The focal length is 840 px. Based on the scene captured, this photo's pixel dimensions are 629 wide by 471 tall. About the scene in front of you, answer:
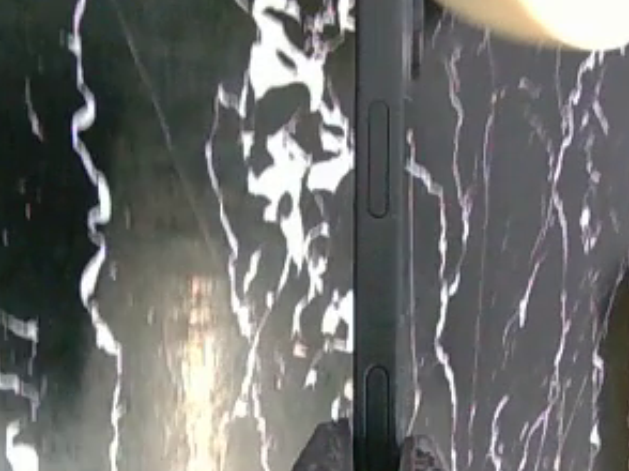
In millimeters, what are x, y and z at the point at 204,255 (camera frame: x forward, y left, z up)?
(244, 31, -6)

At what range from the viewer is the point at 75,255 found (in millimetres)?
221

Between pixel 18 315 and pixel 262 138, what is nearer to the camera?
pixel 18 315

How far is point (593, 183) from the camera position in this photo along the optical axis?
36.5cm

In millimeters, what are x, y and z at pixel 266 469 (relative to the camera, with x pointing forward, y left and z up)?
(261, 15, -75)

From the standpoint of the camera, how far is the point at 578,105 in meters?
0.354

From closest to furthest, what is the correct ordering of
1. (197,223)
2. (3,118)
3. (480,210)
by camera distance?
(3,118), (197,223), (480,210)

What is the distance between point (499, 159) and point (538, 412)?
112 millimetres

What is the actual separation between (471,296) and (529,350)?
0.154 feet

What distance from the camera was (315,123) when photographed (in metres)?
0.267

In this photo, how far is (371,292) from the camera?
128mm

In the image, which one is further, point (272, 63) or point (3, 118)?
point (272, 63)

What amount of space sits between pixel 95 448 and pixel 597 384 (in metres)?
0.246

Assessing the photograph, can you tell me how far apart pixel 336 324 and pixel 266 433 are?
0.141 feet

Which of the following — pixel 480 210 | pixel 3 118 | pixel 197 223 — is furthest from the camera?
pixel 480 210

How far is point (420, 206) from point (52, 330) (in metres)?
0.136

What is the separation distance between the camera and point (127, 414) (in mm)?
231

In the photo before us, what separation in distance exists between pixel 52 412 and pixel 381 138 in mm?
132

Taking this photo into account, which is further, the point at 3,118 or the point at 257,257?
the point at 257,257

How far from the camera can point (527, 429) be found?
0.346 m

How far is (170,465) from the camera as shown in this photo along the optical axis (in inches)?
9.43

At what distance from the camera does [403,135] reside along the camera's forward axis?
0.130 metres

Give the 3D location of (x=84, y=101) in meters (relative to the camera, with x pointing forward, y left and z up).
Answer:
(0.221, 0.057, 0.033)
